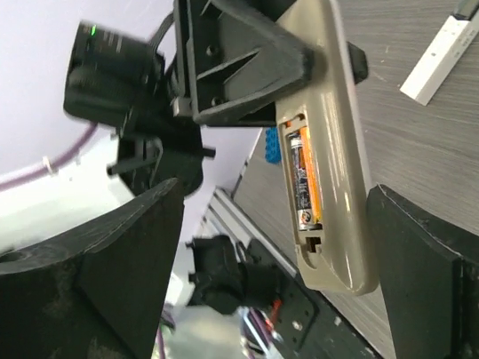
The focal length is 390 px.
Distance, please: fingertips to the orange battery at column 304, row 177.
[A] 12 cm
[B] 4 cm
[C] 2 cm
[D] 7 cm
[C]
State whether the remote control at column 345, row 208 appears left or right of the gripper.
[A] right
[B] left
[A]
